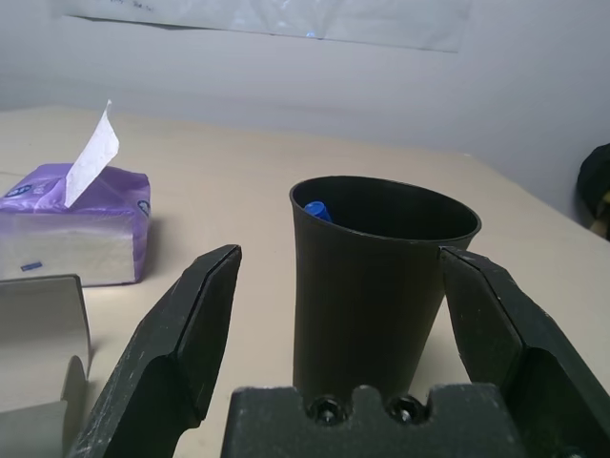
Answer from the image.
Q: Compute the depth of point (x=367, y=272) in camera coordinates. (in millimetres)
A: 136
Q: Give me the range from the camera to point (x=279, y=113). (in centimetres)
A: 144.8
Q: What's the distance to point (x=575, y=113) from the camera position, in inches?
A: 53.4
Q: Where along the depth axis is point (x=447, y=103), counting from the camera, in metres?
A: 1.378
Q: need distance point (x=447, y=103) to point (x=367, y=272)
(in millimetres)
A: 1421
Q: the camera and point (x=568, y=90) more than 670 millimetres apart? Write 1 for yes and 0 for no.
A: 1
